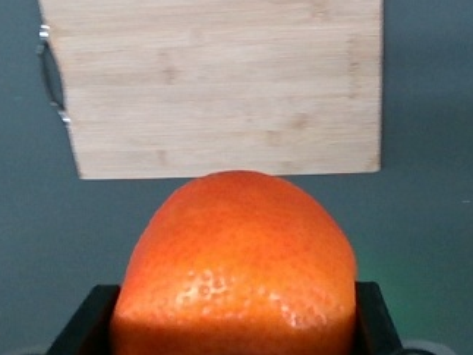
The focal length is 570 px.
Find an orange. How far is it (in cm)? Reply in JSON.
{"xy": [235, 314], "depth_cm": 12.8}
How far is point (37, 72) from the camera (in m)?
0.59
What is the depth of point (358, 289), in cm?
14.7
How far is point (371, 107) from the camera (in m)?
0.58
